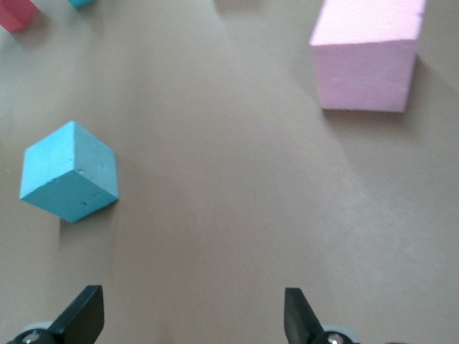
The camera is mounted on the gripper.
the block at (68, 169) depth (from camera) - 25.1 cm
the block at (68, 169) sideways correction - left 11.0 cm
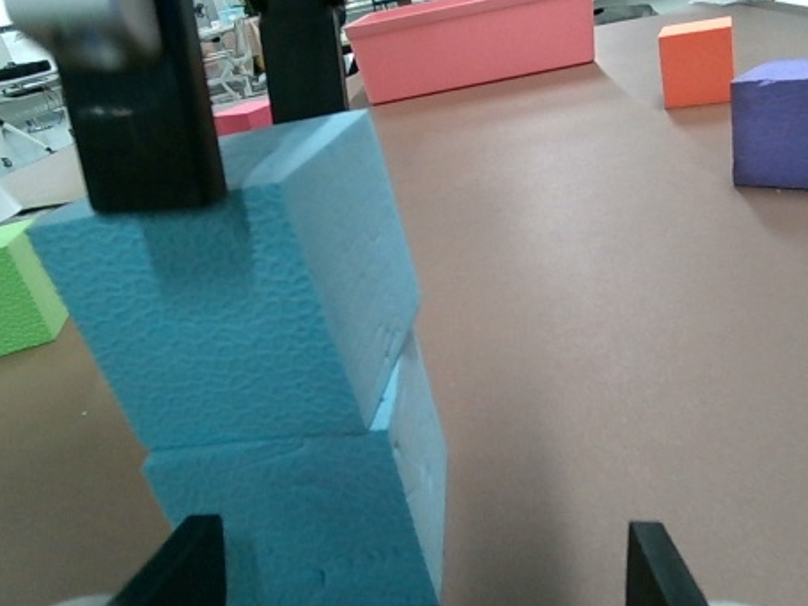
the block at (801, 112) depth (from camera) - 36.4 cm
the block at (801, 112) sideways correction - right 18.6 cm
